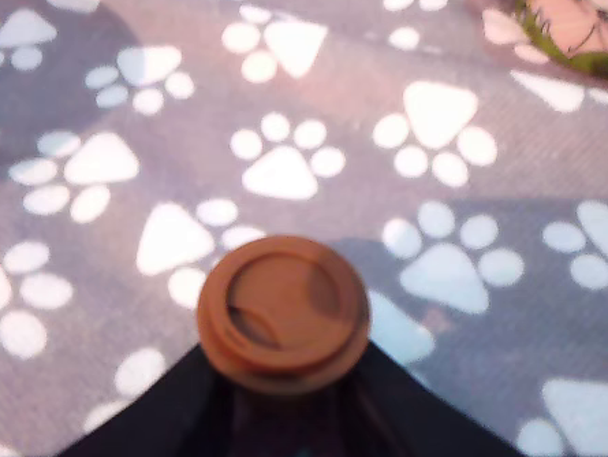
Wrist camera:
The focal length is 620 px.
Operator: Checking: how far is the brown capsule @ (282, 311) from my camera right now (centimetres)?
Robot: 10.5 cm
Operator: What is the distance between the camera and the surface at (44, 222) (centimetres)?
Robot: 14.8 cm
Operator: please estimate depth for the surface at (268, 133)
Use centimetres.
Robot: 17.3 cm
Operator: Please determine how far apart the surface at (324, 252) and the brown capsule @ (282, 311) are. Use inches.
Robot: 0.5 in
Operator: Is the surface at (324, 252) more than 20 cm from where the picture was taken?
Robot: No
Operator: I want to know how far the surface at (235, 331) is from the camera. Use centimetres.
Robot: 10.0 cm
